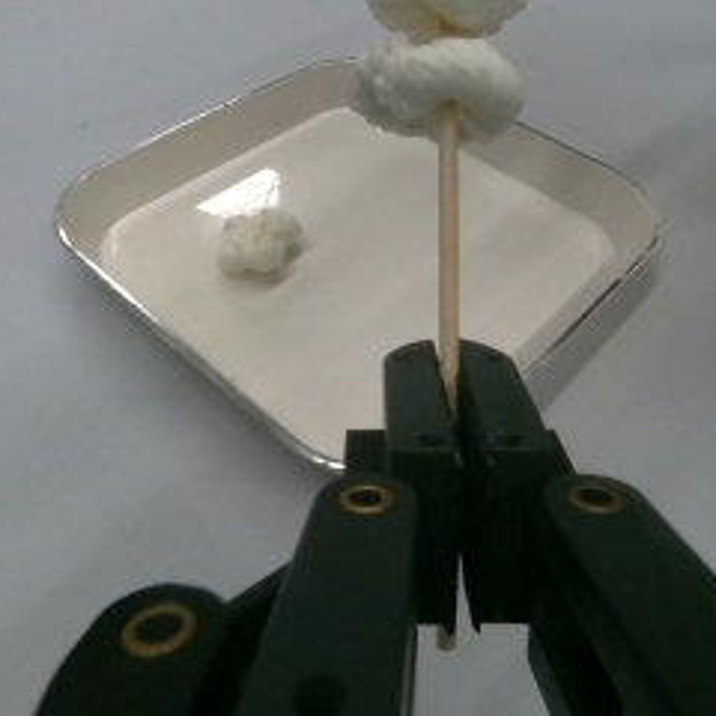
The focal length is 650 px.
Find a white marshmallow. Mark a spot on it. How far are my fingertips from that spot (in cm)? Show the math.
Where the fingertips would meet: at (431, 401), depth ≈ 11.4 cm
White marshmallow: at (410, 76), depth ≈ 10.7 cm
Forward = object depth - fingertip depth = 10.7 - 11.4 = -0.7 cm
Right of the fingertips ≈ -0.4 cm
Down from the fingertips ≈ -5.4 cm
Total distance = √(forward² + right² + down²) = √((-0.7)² + (-0.4)² + (-5.4)²) = 5.5 cm
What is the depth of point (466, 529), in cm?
8.3
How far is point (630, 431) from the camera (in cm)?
17.7
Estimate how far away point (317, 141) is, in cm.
25.2
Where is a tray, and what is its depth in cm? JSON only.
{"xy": [290, 335], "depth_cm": 19.0}
